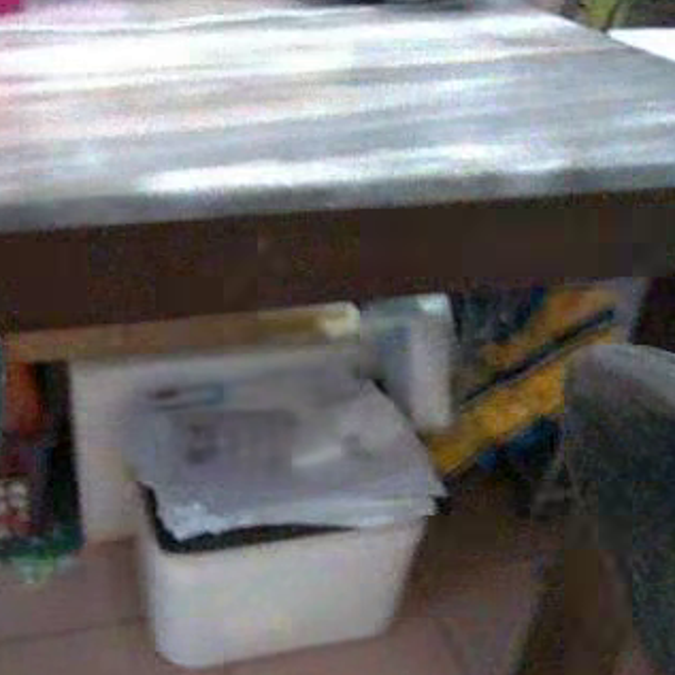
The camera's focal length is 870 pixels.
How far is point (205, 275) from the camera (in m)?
0.45
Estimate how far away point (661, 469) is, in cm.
8.2
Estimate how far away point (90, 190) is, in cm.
40.4
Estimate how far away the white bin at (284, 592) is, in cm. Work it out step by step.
Physical size: about 29.5 cm
Edge pixels: (144, 585), (399, 598)
Size in pixels = sqrt((399 - 144)^2 + (598 - 585)^2) = 255 px
Depth = focal length * physical size / size in pixels = 870 * 29.5 / 255 = 100.6 cm
